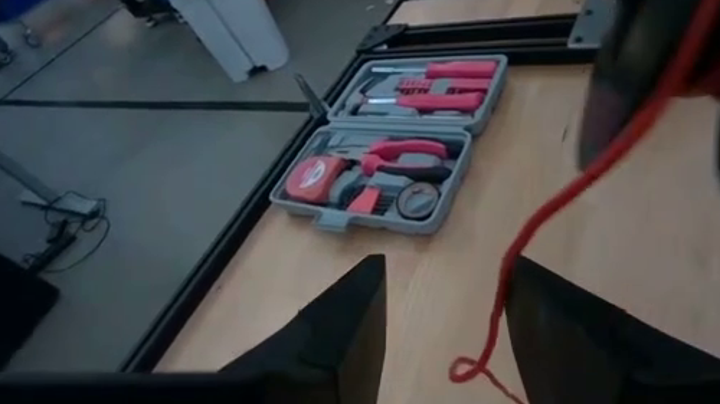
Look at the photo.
[request] To get my fingers lined up with the tool case at pixel (375, 174), which way and how far do I move sideways?
A: right 42 millimetres
B: left 42 millimetres
[reply] B
[request] How far is the tool case at pixel (375, 174) beyond where the jaws currently end, along the gripper axis?
A: 111 millimetres
B: 367 millimetres
C: 202 millimetres
[reply] B
